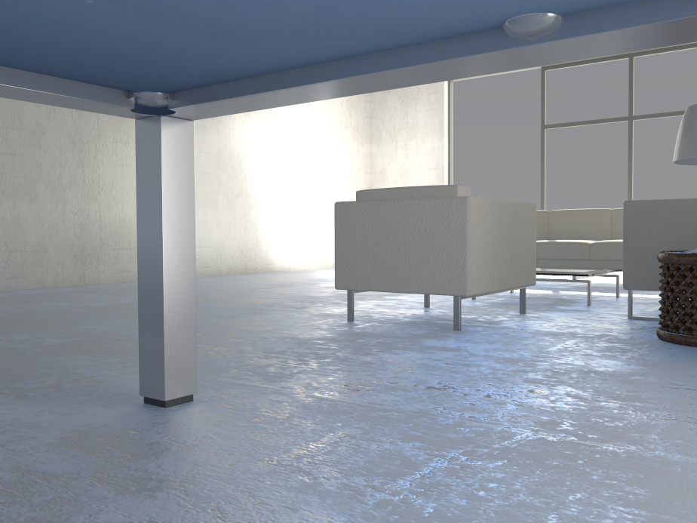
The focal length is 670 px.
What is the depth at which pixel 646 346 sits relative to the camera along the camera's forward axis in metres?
2.52

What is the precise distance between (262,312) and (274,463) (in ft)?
8.30

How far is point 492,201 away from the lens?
3.09 metres

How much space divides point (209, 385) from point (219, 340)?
0.83 m

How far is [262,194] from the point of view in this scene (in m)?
7.78

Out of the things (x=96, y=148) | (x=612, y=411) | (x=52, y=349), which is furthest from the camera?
(x=96, y=148)

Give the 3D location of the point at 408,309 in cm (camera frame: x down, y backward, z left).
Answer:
(27, -386, -35)

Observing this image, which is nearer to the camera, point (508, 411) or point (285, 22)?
point (285, 22)

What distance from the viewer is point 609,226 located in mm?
5825

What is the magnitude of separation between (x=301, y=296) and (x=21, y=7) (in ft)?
12.3

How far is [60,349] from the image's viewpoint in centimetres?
254

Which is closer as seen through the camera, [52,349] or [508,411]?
[508,411]

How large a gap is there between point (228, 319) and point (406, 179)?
6047 millimetres

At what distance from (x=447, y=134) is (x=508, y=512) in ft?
26.8

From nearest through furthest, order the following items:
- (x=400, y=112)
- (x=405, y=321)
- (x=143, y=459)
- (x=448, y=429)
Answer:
1. (x=143, y=459)
2. (x=448, y=429)
3. (x=405, y=321)
4. (x=400, y=112)

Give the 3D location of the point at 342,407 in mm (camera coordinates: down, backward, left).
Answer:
(360, -1654, 14)

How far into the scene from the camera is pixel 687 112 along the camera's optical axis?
2.59 meters

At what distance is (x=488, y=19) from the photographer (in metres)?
1.02

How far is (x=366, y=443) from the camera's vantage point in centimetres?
136

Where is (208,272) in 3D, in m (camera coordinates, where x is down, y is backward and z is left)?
(0.11, -7.15, 1.49)

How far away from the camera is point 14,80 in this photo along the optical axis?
52.2 inches

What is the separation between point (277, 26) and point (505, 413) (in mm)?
1019
